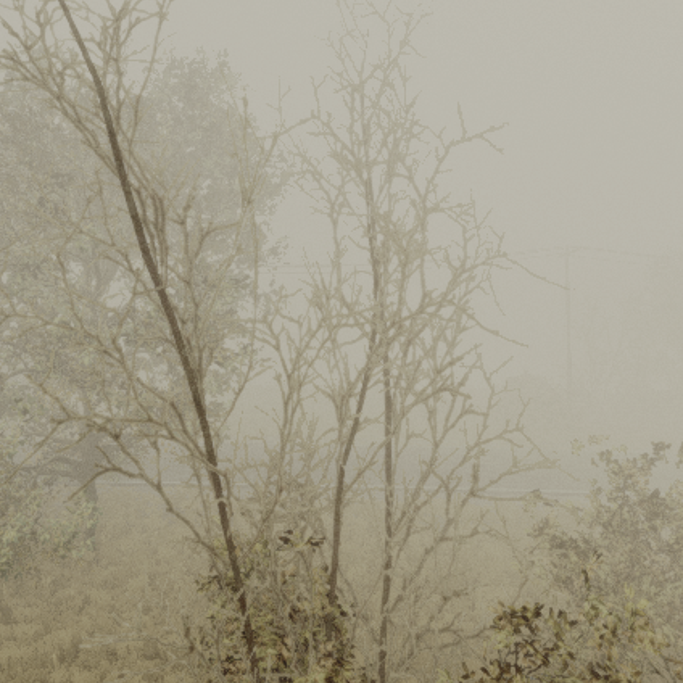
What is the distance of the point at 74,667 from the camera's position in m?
9.89

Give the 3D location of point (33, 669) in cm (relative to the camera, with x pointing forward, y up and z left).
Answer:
(975, -639, 606)

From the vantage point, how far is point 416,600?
6.92 m

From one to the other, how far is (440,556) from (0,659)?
11.3 m

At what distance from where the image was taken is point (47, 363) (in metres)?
10.8

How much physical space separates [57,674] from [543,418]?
31262 millimetres

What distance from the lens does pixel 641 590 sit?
10.7m

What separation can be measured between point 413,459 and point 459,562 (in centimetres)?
1049

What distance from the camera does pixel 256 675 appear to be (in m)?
5.40

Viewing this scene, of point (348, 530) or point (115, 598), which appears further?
point (348, 530)

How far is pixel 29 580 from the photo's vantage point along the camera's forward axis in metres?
12.1

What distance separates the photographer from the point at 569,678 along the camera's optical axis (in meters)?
5.46

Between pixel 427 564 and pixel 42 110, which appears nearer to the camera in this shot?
pixel 42 110

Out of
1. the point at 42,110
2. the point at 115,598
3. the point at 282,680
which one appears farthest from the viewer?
the point at 115,598

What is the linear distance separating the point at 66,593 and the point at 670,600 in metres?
12.9

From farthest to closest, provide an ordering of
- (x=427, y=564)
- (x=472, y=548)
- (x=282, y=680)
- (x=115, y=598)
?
(x=472, y=548) → (x=427, y=564) → (x=115, y=598) → (x=282, y=680)

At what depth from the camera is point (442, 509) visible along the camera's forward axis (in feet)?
63.1

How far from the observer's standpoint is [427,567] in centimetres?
1520

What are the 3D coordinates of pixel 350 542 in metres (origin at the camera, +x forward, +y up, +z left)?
(16.54, -6.25, -0.16)

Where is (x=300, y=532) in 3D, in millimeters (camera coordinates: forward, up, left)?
(6667, -2425, 568)

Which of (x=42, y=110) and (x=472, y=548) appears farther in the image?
(x=472, y=548)
